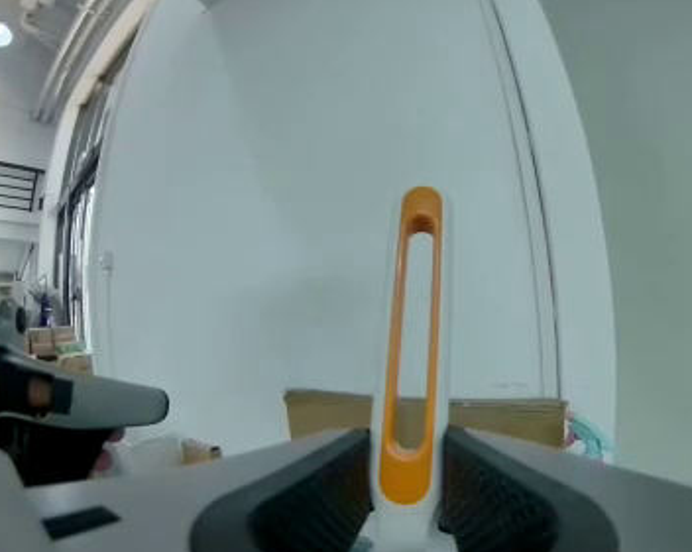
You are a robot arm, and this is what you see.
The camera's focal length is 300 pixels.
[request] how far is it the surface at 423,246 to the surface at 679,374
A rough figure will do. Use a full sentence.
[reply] The direct distance between the surface at 423,246 and the surface at 679,374 works out to 25 in.
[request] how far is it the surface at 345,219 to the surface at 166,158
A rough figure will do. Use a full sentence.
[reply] The direct distance between the surface at 345,219 and the surface at 166,158 works out to 38 in.
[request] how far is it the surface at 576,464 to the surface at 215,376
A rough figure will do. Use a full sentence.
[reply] The direct distance between the surface at 576,464 and the surface at 215,376 works out to 38 in.
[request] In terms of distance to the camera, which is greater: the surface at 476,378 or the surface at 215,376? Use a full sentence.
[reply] Of the surface at 476,378 and the surface at 215,376, the one sitting further away is the surface at 215,376.
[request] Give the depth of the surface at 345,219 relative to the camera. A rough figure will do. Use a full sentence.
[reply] Along the camera's viewing axis, the surface at 345,219 is 26 in out.
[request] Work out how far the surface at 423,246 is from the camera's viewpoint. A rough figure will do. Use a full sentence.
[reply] The z-distance from the camera to the surface at 423,246 is 21 in.
